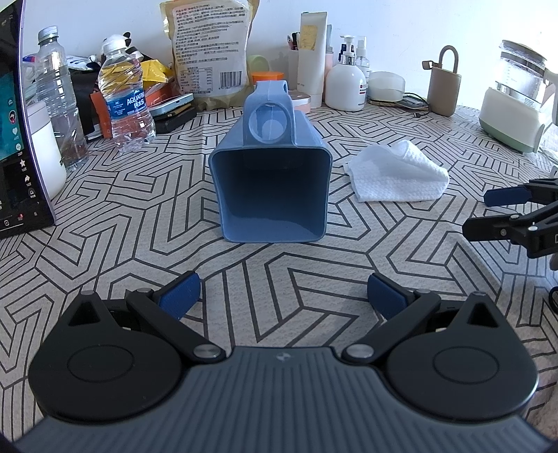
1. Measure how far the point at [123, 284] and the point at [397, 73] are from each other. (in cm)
71
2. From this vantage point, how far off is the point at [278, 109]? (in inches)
5
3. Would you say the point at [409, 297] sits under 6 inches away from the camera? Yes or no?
yes
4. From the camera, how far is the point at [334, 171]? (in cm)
26
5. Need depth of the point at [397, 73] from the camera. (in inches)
22
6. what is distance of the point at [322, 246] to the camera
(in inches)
7
